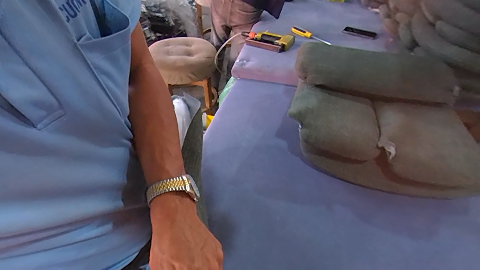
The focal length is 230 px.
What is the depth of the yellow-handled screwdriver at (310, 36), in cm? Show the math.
Edge pixels: (291, 29), (331, 43)
Physical size parallel to the image plane ~ 20.6 cm
Size in pixels = sqrt((331 - 291)**2 + (43 - 29)**2) = 42 px
Distance from the camera = focal length * physical size / size in pixels = 230 * 20.6 / 42 = 112.8 cm
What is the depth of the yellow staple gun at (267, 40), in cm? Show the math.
Edge pixels: (241, 34), (294, 42)
Physical size parallel to the image plane ~ 25.1 cm
Size in pixels = sqrt((294 - 241)**2 + (42 - 34)**2) = 54 px
Distance from the camera = focal length * physical size / size in pixels = 230 * 25.1 / 54 = 106.9 cm
